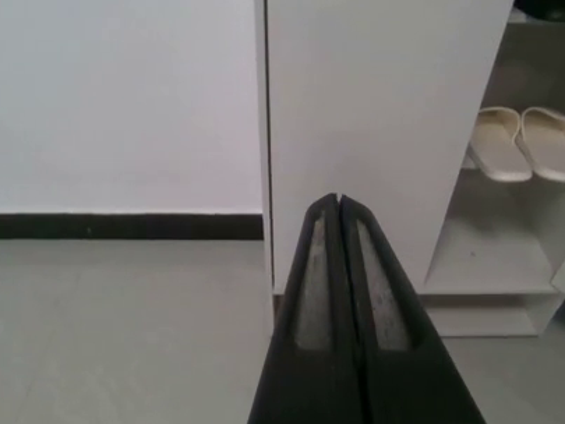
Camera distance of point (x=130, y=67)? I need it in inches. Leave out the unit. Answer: 30.1
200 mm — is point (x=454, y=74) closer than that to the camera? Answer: no
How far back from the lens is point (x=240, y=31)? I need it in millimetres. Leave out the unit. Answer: 725
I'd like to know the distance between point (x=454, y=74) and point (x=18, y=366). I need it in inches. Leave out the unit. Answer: 32.1
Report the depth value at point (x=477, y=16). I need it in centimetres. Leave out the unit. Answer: 44.6
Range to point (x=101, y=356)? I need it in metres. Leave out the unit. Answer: 0.805
